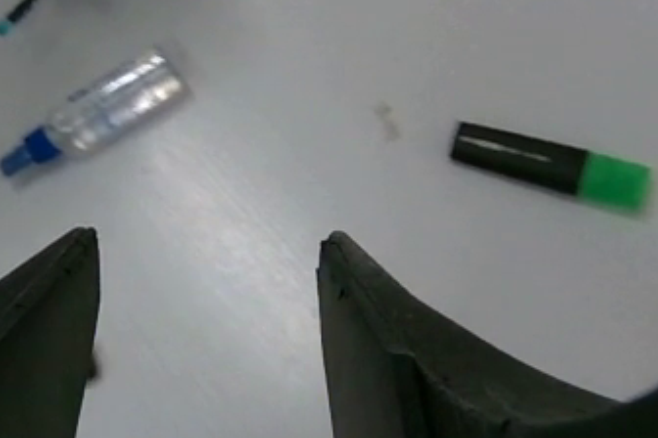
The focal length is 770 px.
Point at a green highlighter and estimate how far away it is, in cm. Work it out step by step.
Pixel: (586, 175)
Endpoints: (454, 138), (646, 192)
Apparent span = √((646 − 454)² + (192 − 138)²) = 199 px
True span ≈ 10.4 cm
Distance = focal length × true span / apparent span = 770 × 10.4 / 199 = 40.2 cm
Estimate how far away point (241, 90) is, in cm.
49.2
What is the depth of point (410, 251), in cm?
43.4
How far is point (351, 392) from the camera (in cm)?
10.4
